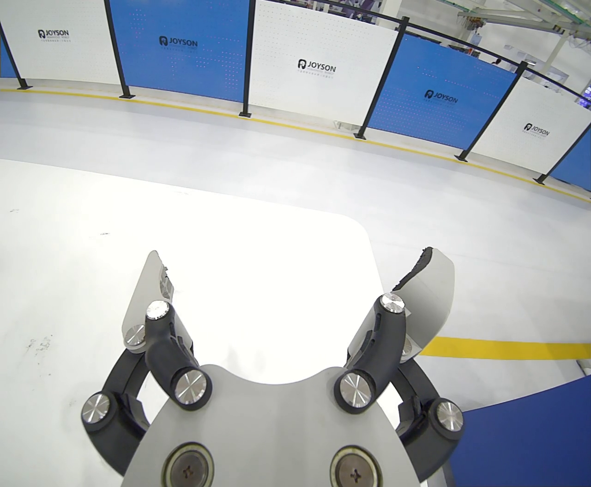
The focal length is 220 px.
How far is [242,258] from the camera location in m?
0.347

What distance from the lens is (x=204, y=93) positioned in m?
2.343

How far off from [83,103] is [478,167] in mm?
4619

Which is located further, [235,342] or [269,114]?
[269,114]

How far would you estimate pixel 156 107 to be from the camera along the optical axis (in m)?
2.272

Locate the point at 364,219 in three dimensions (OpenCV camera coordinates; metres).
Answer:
(0.569, -0.118, 1.549)

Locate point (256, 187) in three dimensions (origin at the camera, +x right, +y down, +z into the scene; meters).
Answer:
(-0.191, -0.340, 1.573)

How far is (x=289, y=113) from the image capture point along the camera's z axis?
247.7cm

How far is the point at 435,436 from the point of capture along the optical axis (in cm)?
6.2

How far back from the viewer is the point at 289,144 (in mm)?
2168

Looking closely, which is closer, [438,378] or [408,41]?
[438,378]

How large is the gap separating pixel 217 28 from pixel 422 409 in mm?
2827

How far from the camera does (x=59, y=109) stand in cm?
196.6

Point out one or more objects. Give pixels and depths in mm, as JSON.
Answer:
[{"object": "white table", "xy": [258, 258], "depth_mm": 350}]

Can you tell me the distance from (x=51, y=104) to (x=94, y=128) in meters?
0.840

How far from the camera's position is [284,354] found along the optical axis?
0.259m

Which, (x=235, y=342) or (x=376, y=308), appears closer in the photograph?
(x=376, y=308)

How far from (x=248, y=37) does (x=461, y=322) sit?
9.212ft
